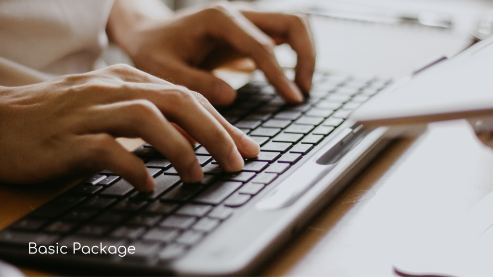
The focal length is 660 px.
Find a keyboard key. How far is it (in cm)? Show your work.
Pixel: (58, 206)
Endpoints: (31, 216), (85, 196)
Size in pixels = sqrt((85 - 31)^2 + (216 - 196)^2) = 58 px
Physical size ≈ 3.1 cm
Distance = focal length * physical size / size in pixels = 660 * 3.1 / 58 = 35.3 cm
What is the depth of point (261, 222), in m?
0.326
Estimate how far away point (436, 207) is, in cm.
38.2
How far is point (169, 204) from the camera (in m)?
0.348
